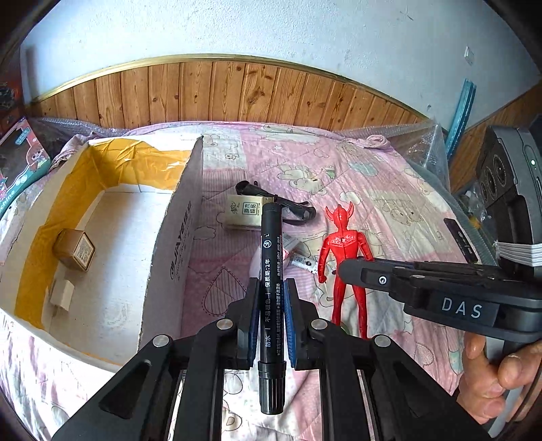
**Range to the cardboard box near (169, 251)? Round it.**
roughly 17 centimetres

**So how far away from us is the wooden headboard near (237, 92) in this picture? Round it.**
roughly 50 centimetres

**Hey, which is nearer the camera, the black marker near (271, 258) or the surface at (270, 154)?**
the black marker near (271, 258)

**Given 20 centimetres, is the surface at (256, 80) nearer the camera than that? Write 1 for yes and 0 for no.**
0

**between the surface at (419, 344) and the surface at (392, 197) which is further from camera**
the surface at (392, 197)

**Give me the depth of the surface at (268, 144). Round it.**
roughly 54 centimetres

